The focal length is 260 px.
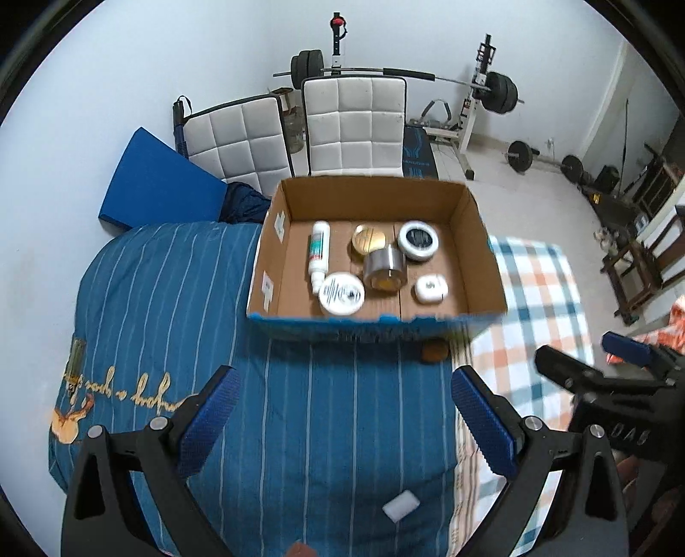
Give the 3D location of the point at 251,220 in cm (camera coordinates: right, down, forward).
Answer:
(-32.0, -24.6, 85.0)

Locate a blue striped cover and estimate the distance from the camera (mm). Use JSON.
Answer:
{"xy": [326, 411], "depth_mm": 355}

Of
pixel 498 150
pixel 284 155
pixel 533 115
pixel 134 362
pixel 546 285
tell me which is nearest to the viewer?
pixel 134 362

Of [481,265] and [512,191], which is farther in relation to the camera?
[512,191]

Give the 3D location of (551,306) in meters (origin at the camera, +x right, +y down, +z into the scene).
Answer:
(0.432, 0.032, 0.419)

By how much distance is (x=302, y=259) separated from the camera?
46.7cm

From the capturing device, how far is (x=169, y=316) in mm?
415

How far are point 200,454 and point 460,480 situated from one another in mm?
397

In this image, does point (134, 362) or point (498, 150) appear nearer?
point (134, 362)

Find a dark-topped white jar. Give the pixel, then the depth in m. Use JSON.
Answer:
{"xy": [418, 240], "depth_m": 0.442}

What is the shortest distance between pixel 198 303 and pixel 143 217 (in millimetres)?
400

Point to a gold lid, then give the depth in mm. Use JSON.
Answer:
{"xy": [369, 239], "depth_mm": 452}

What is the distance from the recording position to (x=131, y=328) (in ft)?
1.292

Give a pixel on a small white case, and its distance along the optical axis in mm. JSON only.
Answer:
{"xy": [431, 289], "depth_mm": 407}

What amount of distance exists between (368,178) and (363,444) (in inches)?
16.66

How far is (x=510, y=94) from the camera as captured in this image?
3.595 feet

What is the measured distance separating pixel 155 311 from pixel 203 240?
0.589ft

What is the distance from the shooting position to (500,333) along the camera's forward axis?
0.400 metres

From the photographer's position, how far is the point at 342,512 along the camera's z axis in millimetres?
280

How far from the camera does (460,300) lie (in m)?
0.425

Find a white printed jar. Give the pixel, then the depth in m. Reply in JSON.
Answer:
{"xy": [341, 294], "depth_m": 0.389}

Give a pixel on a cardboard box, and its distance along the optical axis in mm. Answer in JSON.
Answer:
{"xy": [484, 240], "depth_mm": 363}

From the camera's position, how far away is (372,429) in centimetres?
34.1
